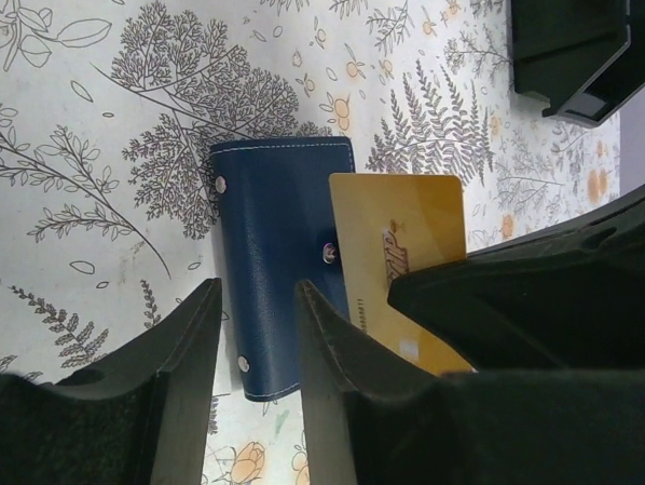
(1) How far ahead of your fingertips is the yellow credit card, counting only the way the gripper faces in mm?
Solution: Roughly 34 millimeters
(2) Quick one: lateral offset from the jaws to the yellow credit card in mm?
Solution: Right: 51 millimeters
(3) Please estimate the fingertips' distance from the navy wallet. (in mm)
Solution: Roughly 58 millimeters
